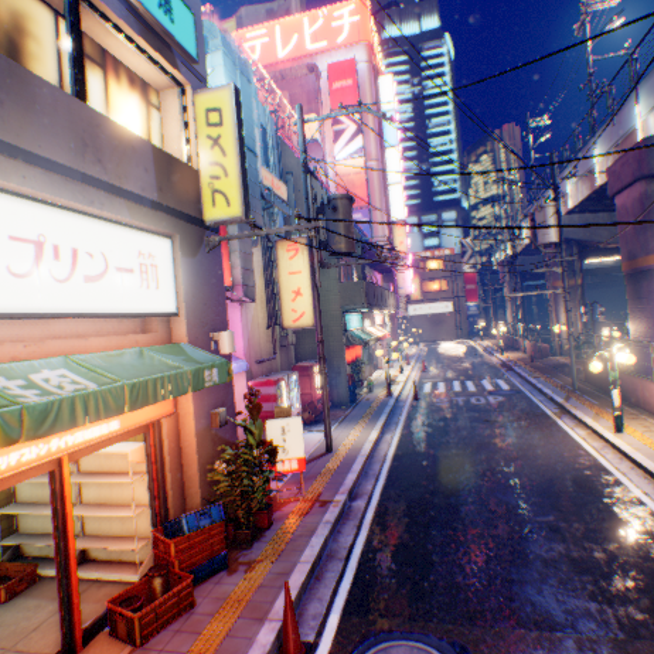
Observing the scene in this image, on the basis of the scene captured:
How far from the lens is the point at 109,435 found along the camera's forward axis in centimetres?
600

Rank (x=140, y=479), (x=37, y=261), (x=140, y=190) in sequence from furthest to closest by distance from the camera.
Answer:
(x=140, y=479) > (x=140, y=190) > (x=37, y=261)

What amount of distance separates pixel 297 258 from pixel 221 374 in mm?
9953

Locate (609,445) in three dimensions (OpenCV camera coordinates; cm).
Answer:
(736, 307, 1208)

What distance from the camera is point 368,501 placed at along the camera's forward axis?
9.79m

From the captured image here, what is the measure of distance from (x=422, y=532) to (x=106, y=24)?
9637mm

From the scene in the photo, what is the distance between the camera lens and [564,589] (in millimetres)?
6300

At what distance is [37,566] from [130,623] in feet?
9.04

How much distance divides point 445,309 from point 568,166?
123 ft

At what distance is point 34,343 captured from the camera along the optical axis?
503 cm

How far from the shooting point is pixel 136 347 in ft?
21.0

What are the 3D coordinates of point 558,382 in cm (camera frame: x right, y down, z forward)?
(1061, 254, 2113)

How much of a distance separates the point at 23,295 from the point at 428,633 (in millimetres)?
6114

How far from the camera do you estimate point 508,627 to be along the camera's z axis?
5642 millimetres

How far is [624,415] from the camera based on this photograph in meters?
14.4

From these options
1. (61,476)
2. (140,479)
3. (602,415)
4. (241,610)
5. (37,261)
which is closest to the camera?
(37,261)

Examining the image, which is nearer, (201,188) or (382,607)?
(382,607)

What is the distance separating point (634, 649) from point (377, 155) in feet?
134

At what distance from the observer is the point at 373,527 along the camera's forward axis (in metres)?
8.59

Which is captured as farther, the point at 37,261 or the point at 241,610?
the point at 241,610

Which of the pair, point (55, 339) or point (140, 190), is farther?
point (140, 190)

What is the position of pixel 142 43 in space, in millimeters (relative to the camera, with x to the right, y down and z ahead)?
(-2957, -4544, 7068)

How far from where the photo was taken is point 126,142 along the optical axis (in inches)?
253
